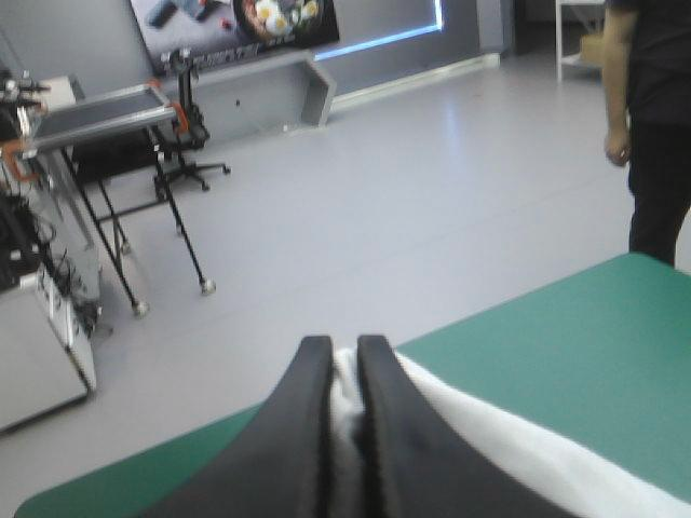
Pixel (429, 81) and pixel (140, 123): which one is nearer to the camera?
Pixel (140, 123).
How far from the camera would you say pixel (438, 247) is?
2.84 m.
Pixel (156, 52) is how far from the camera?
4.91 m.
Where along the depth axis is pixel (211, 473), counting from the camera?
0.07 m.
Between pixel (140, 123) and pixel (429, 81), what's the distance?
4.47 m.
